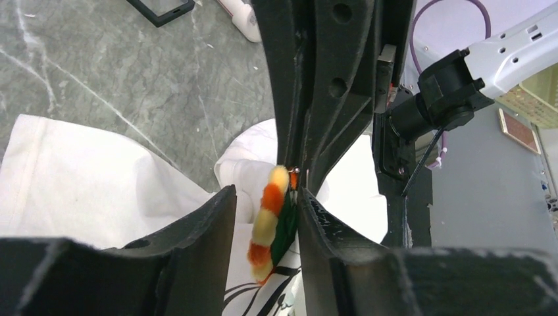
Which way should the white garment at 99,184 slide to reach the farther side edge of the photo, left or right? right
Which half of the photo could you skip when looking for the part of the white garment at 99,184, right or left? right
